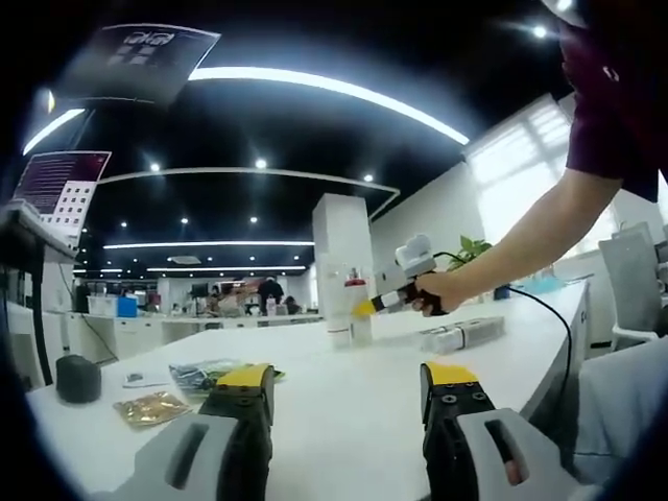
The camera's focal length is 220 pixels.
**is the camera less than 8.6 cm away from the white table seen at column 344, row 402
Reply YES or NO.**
NO.

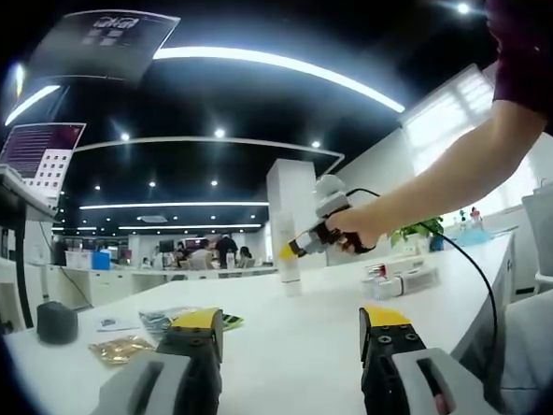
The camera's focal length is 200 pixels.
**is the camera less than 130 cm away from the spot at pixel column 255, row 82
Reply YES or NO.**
NO.

